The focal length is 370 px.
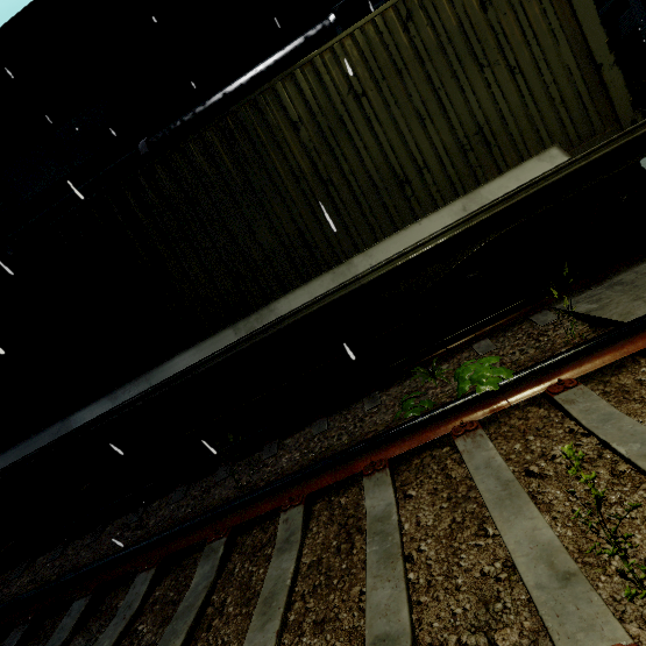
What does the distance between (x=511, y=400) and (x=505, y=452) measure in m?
0.48

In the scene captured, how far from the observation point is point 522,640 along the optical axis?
140cm

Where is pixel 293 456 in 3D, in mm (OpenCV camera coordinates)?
(-363, 1690, 4608)

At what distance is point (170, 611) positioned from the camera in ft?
9.05

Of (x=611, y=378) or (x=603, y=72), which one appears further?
(x=603, y=72)

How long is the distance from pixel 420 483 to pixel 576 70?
497 centimetres

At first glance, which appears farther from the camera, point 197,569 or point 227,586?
point 197,569

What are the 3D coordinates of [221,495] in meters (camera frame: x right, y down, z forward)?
(-1.29, 2.21, 4.69)

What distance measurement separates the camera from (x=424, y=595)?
180 cm

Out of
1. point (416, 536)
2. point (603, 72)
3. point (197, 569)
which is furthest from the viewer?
point (603, 72)

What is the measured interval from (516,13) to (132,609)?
7.11 m

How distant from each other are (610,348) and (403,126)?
11.3 feet

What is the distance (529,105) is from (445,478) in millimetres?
4445

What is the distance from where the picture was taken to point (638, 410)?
2.24 m

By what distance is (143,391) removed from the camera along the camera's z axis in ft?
17.7

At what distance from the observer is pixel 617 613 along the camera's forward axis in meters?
1.32

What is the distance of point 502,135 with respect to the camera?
15.1 feet

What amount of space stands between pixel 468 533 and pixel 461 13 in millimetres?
5405

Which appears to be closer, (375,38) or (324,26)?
(375,38)

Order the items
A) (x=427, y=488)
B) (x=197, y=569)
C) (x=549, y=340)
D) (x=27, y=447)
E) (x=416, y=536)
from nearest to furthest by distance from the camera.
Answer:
(x=416, y=536), (x=427, y=488), (x=197, y=569), (x=549, y=340), (x=27, y=447)

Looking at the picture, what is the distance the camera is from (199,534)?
337 centimetres

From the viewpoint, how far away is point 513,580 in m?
1.65

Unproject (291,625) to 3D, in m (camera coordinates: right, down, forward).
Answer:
(-0.18, 1.73, 2.06)
